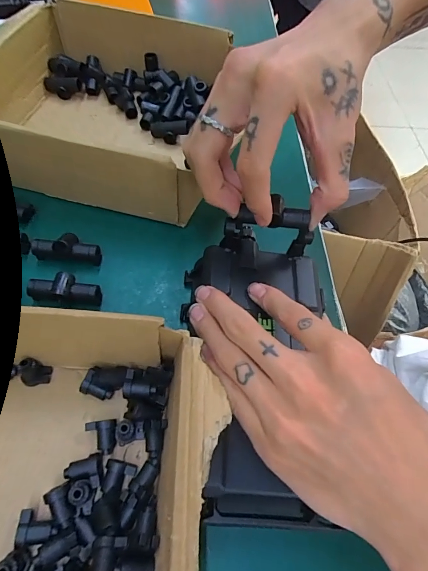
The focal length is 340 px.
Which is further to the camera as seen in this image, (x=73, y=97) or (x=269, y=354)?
(x=73, y=97)

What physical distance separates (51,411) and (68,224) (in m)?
0.157

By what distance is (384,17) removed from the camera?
19.4 centimetres

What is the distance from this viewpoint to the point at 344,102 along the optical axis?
0.189m

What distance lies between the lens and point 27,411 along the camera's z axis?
21.2 centimetres

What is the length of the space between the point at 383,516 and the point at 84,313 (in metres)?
0.170

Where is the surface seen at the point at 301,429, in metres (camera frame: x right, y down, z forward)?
(0.041, 0.067, 0.157)

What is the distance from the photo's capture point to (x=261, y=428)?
6.69 inches

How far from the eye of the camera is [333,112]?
0.190 metres

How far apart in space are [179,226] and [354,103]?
0.163 metres

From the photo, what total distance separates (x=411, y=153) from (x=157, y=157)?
173.4cm

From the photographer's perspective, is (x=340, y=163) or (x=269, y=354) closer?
(x=269, y=354)

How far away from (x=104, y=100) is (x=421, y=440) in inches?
16.57

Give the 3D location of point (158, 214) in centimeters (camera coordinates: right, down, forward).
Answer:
(-4.8, -6.2, 29.2)

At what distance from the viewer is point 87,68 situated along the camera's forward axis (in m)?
0.369

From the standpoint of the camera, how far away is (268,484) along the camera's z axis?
17.8cm

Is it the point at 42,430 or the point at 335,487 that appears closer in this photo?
the point at 335,487

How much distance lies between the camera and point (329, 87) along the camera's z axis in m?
0.183

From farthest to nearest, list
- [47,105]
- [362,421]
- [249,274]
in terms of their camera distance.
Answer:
[47,105] → [249,274] → [362,421]

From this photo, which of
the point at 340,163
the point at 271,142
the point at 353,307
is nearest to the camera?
the point at 271,142

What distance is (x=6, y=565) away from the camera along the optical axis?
16.0cm

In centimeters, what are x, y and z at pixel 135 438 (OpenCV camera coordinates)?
(-4.8, 9.4, 20.6)

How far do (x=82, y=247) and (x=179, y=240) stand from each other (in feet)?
0.265
